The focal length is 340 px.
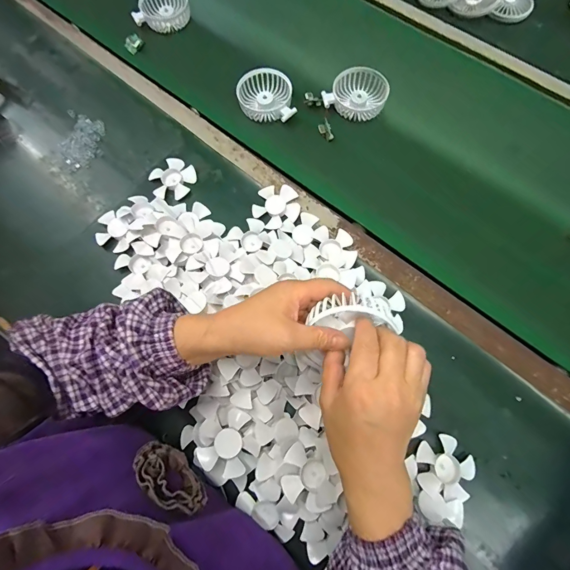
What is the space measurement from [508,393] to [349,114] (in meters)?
0.479

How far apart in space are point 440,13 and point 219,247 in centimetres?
62.6

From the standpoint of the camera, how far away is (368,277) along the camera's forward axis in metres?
0.468

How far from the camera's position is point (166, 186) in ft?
1.711

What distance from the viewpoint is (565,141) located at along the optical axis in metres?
0.560

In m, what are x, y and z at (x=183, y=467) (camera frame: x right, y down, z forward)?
(-0.097, 0.175, 0.322)

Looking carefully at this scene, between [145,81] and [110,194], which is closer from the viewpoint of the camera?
[110,194]

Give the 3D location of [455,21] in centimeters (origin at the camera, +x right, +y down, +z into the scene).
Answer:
(31.8, -49.3, 62.7)

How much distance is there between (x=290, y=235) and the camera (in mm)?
488

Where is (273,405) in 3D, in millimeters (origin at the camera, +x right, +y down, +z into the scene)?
(-13, 144, 400)

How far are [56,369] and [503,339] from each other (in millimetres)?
515

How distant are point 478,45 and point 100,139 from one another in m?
0.683

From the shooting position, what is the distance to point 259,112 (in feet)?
1.837

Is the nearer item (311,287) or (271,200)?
(311,287)

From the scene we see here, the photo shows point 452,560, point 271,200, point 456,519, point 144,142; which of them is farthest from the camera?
point 144,142

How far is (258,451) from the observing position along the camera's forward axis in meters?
0.380

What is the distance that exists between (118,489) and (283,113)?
1.787ft

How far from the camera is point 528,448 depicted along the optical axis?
0.408 metres

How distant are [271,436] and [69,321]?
0.247m

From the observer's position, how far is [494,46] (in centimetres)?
60.7

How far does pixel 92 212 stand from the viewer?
52.2 centimetres

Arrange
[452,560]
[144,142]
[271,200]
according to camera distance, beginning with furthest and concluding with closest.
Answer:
[144,142], [271,200], [452,560]

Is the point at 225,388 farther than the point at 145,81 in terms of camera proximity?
No
